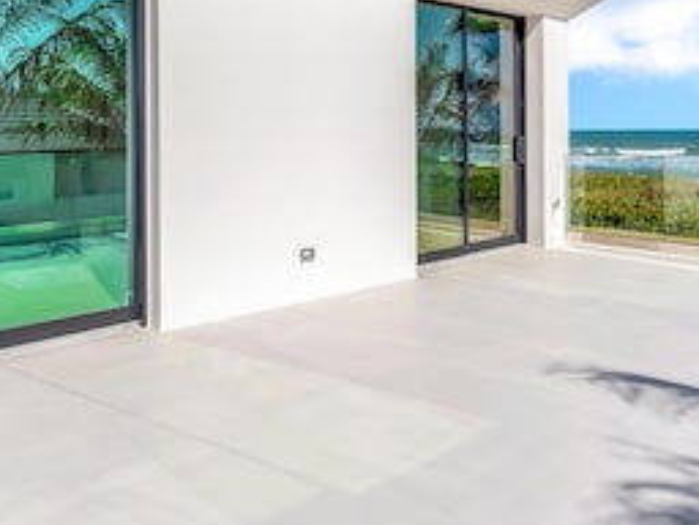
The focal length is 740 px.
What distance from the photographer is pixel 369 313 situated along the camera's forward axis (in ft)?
18.7

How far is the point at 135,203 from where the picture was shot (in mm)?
5146

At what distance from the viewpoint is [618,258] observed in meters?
7.76

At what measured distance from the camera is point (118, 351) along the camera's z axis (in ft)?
15.7

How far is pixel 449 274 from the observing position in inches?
277

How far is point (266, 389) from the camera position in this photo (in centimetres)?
407

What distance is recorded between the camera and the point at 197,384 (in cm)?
417

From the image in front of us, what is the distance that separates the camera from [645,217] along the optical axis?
831cm

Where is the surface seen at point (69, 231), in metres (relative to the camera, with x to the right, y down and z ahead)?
(-1.81, -0.24, 4.97)

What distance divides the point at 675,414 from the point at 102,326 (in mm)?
3573

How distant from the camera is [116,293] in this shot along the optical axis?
17.2 feet

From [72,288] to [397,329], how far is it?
217 cm

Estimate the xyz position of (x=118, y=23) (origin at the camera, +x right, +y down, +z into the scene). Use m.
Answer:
(-1.55, -1.63, 4.91)

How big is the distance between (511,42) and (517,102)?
685 millimetres

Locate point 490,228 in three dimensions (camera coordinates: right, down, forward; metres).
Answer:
(1.57, -0.41, 8.20)

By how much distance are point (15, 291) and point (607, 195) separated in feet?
21.0
